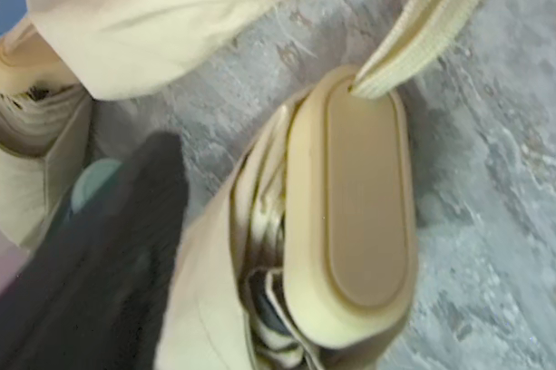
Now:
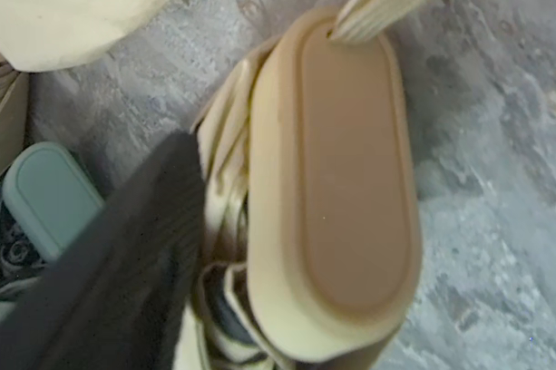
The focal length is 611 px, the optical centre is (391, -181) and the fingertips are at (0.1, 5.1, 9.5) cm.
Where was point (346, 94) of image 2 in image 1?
[362, 133]
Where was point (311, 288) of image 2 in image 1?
[332, 289]
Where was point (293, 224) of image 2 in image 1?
[319, 237]
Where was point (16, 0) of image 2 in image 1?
[98, 41]
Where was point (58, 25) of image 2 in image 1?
[131, 64]
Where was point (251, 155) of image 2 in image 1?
[288, 182]
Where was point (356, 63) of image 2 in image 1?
[371, 110]
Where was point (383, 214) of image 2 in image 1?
[388, 230]
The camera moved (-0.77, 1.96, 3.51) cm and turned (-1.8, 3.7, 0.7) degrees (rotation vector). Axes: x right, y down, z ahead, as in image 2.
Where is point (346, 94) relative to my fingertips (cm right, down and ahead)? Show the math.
In image 1: (362, 133)
Lens distortion: small, but non-square pixels can throw off triangulation
Estimated depth ≈ 12.0 cm
Right of the camera ≈ -0.9 cm
Down from the camera ≈ 5.0 cm
Offset = (right, down, depth) - fingertips = (-0.9, 5.0, 12.0) - (0.1, 5.1, 9.5) = (-1.0, -0.1, 2.5) cm
Between the fingers? no
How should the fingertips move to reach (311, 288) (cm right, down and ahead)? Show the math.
In image 1: (332, 289)
Lens distortion: small, but non-square pixels can throw off triangulation
Estimated depth ≈ 9.9 cm
Right of the camera ≈ -1.3 cm
Down from the camera ≈ 7.1 cm
Offset = (right, down, depth) - fingertips = (-1.3, 7.1, 9.9) - (0.1, 5.1, 9.5) = (-1.4, 2.0, 0.4) cm
Between the fingers? no
